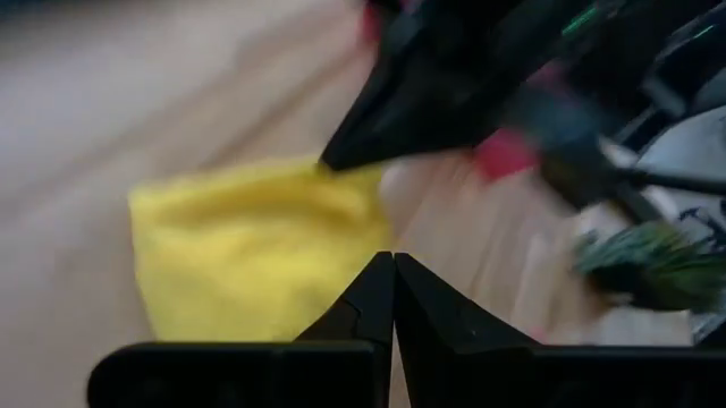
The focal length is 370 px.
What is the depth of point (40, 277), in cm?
17.7
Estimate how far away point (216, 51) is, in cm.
28.7
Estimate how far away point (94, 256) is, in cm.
19.2
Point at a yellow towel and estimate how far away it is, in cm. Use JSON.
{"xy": [261, 236], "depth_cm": 24.4}
